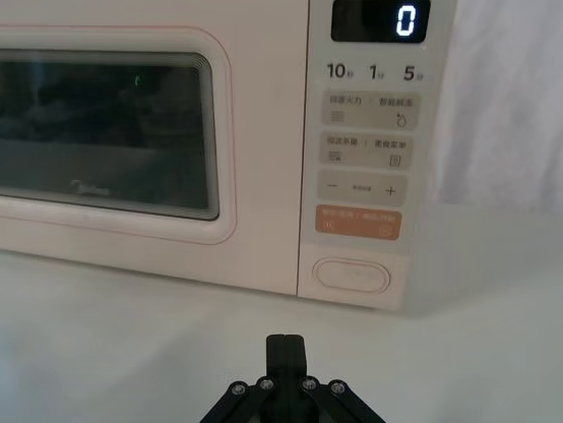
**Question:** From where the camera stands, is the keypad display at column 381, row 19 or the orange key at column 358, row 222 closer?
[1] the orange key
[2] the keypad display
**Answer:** [2]

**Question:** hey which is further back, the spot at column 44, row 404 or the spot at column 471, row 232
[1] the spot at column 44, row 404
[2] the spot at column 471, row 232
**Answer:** [2]

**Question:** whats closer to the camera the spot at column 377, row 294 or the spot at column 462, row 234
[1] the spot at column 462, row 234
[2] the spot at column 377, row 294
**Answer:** [2]

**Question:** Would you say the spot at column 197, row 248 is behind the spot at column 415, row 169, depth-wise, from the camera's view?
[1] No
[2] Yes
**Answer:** [2]

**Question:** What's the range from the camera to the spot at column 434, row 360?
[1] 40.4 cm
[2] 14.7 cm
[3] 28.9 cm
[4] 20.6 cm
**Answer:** [3]

